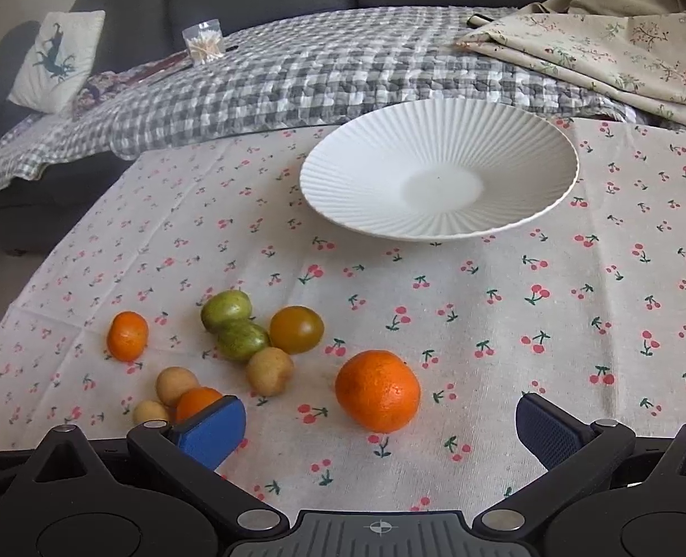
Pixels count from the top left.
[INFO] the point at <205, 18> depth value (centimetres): 94.4
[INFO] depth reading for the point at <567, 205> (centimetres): 29.0
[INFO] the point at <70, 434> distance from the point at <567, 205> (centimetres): 33.3
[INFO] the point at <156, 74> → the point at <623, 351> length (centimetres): 105.4
